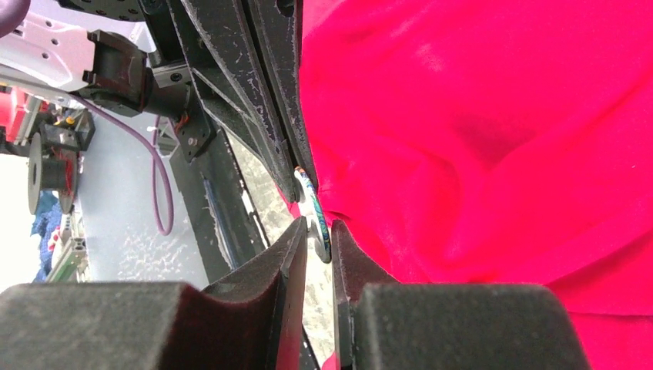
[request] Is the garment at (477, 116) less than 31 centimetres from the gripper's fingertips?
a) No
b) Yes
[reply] b
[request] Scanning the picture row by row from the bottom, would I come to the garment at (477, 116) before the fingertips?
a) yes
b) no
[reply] b
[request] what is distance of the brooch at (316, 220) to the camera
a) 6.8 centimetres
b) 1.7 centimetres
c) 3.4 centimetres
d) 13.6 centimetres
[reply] d
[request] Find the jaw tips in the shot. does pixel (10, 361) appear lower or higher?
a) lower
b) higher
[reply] a
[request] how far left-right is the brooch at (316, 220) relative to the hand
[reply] left: 0.1 centimetres
